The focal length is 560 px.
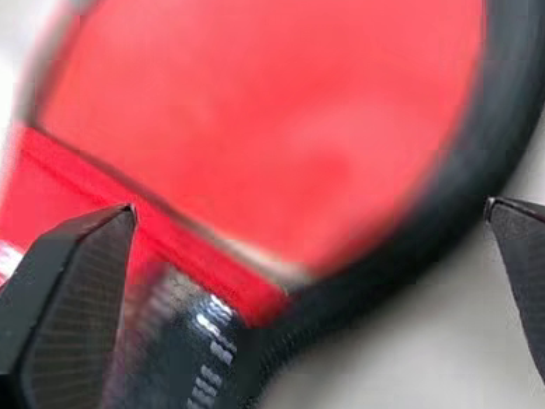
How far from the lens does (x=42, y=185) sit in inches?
6.81

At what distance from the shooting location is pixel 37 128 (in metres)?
0.19

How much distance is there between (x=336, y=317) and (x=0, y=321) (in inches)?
3.56

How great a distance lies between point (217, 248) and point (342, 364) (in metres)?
0.04

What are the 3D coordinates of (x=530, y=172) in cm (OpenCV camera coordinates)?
(6.4, -0.8, 13.9)

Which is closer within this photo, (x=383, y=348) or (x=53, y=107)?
(x=383, y=348)

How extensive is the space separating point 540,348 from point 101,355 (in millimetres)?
69

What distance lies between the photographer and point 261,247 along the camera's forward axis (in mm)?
144

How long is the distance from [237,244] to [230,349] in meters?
0.03

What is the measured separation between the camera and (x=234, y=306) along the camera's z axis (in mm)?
139

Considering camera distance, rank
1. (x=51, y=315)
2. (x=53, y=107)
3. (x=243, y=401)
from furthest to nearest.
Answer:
1. (x=53, y=107)
2. (x=243, y=401)
3. (x=51, y=315)

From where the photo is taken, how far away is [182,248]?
14.7cm

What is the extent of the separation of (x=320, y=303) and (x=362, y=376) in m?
0.02

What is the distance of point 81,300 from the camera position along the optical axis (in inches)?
2.98

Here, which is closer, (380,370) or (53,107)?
(380,370)

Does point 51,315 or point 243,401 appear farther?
point 243,401

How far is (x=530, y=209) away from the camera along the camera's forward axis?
0.305 feet

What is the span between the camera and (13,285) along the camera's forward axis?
6.9cm

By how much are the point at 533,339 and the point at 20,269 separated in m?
0.08

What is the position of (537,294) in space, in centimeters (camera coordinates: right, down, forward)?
(4.2, 1.4, 9.0)

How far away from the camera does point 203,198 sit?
153mm

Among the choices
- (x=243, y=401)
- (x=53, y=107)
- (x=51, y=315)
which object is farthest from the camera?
(x=53, y=107)

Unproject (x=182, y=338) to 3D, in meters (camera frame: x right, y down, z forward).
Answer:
(-0.022, 0.033, 0.140)
